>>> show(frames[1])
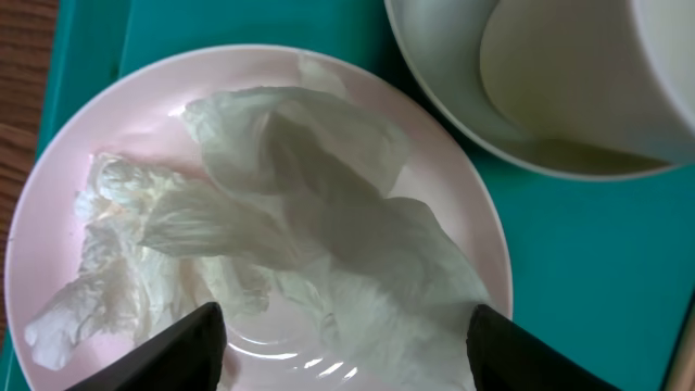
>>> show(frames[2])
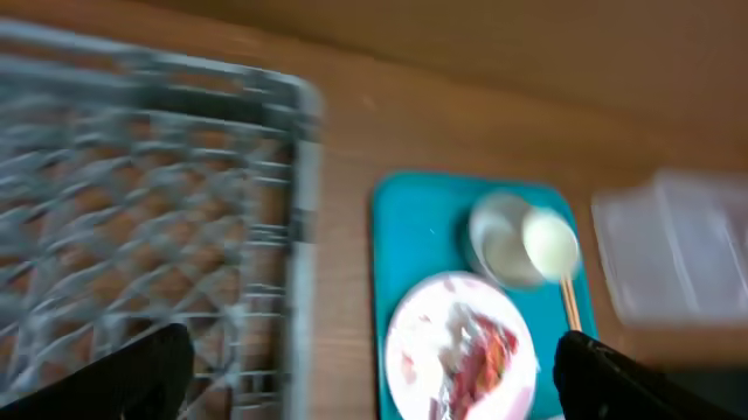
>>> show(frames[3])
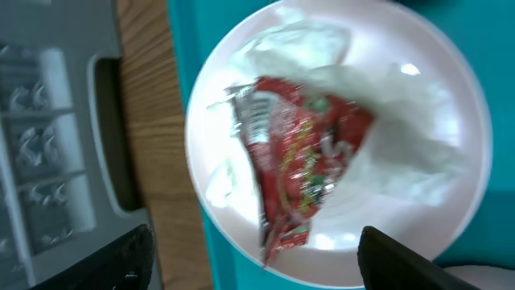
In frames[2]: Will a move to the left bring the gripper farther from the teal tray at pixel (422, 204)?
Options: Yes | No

Yes

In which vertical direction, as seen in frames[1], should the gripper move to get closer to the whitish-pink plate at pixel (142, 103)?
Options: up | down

up

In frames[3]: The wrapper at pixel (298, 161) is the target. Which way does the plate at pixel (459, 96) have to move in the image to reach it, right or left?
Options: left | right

left

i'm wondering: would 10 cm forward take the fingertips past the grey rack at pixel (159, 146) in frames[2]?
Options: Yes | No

No

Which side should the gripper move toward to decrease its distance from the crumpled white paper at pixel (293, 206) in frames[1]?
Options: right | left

left

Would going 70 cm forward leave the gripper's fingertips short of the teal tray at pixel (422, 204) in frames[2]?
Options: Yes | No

No

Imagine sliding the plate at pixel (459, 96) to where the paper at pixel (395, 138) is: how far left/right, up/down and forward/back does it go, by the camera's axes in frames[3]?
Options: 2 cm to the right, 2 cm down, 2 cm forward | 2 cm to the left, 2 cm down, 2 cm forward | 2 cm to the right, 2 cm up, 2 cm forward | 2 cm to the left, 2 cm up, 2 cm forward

2 cm to the left, 2 cm down, 2 cm forward

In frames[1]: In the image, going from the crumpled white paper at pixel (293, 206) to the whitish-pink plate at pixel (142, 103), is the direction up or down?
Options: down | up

up

